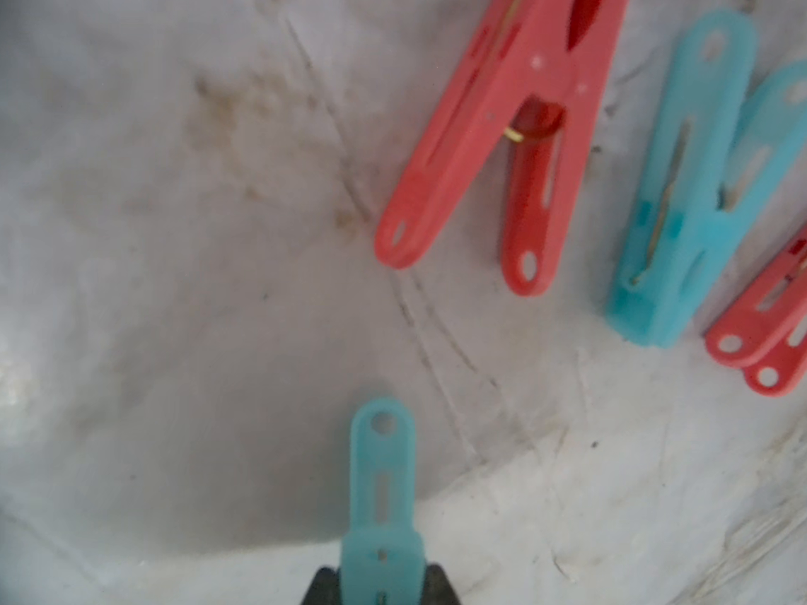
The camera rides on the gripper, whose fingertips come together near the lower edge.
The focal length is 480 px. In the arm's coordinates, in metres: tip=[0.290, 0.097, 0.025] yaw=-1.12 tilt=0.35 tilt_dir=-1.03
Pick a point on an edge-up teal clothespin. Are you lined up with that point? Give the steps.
Edge-up teal clothespin: at (725, 147)
Where the gripper would land: (363, 531)
Offset right in the image ≈ 0.062 m
Offset up in the image ≈ 0.077 m
Image right, in the arm's axes = (cos(yaw), sin(yaw)) = (cos(-1.12), sin(-1.12)) = (0.436, -0.900)
Image up, in the arm's axes = (-sin(yaw), cos(yaw)) = (0.900, 0.436)
Move = offset right · image right + offset up · image up = 0.062 · (0.436, -0.900) + 0.077 · (0.900, 0.436) = (0.096, -0.022) m
Goal = tip + move = (0.290, 0.097) + (0.096, -0.022) = (0.386, 0.075) m
Distance to move = √(0.096² + (-0.022)²) = 0.098 m
Lined up (within 0.02 m)? 0.098 ≥ 0.02, so no
